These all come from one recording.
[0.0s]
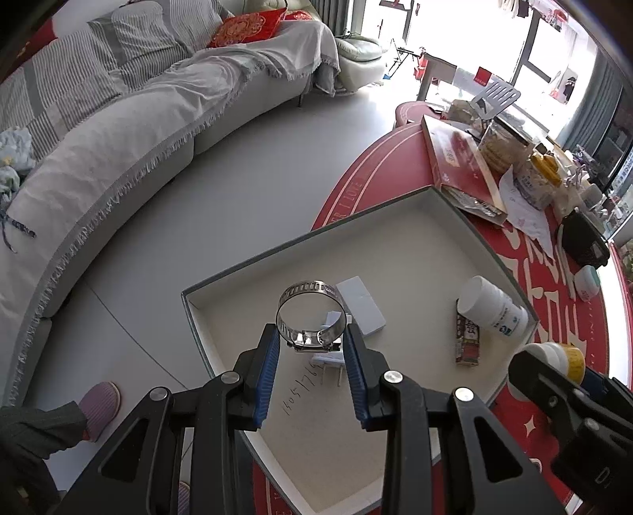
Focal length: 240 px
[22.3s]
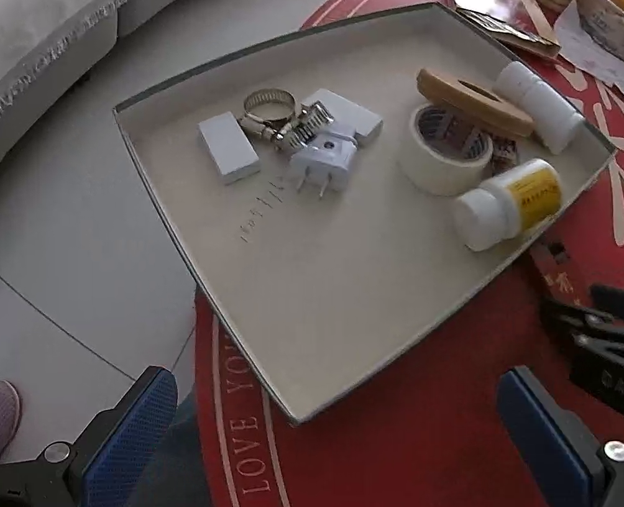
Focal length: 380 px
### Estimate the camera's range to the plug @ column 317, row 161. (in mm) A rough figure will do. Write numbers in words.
One hundred ninety-nine millimetres.

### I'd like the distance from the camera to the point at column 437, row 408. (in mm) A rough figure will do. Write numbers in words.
One hundred sixty-five millimetres.

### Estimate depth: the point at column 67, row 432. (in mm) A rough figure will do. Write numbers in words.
Five hundred eighteen millimetres.

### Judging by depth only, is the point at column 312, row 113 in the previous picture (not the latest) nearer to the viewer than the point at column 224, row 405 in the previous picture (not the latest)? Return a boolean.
False

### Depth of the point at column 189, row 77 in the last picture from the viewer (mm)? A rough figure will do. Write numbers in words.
Two hundred eighteen millimetres.

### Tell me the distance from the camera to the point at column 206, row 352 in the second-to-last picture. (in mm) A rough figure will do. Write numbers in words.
One hundred fifty-five millimetres.

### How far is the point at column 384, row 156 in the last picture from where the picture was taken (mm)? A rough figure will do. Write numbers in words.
Two hundred twenty-six millimetres.

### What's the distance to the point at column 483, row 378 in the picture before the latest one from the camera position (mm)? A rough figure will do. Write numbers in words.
One hundred seventy-two millimetres.

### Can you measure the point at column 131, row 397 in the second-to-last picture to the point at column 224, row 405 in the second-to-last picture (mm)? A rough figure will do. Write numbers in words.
Seven hundred twenty-one millimetres.

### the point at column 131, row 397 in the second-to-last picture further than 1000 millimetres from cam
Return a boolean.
False

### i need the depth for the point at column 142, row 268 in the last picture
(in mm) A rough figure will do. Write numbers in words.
Six hundred sixty millimetres.

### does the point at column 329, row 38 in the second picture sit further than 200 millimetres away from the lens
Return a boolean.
True

